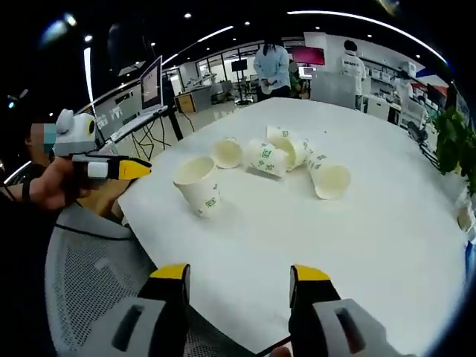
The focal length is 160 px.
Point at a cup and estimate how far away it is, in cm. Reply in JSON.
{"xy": [198, 191], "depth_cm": 22.3}
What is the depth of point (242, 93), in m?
4.21
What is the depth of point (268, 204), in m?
0.28
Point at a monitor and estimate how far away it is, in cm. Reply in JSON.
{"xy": [151, 78], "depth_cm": 49.7}
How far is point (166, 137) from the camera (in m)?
2.94
